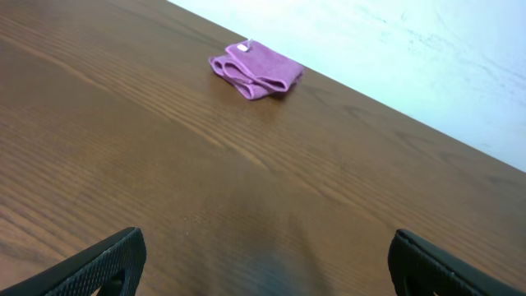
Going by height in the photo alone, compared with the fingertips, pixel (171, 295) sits lower.
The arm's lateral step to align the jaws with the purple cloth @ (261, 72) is 0.005 metres left.
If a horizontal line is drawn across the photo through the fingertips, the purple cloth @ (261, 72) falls above it.
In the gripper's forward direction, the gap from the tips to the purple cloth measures 0.367 metres.
